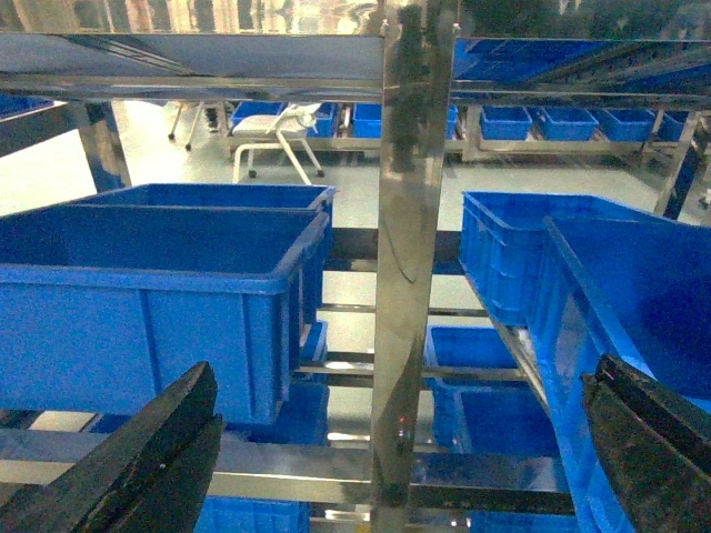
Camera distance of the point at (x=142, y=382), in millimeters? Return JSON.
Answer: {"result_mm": 466}
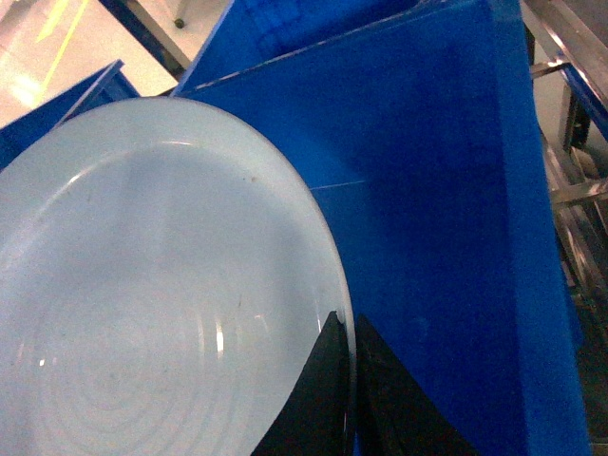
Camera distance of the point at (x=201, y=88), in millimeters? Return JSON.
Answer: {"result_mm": 364}
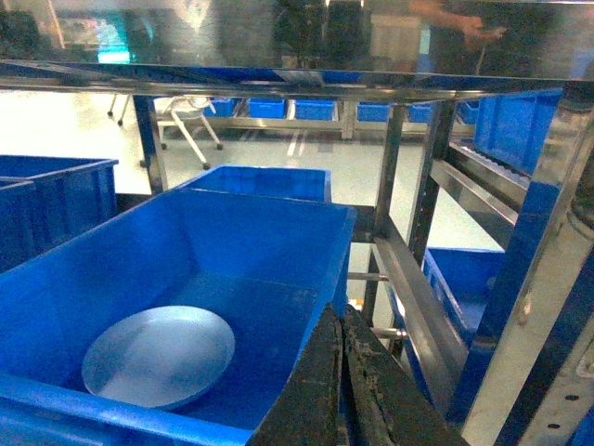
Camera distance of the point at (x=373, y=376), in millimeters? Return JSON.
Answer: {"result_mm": 71}
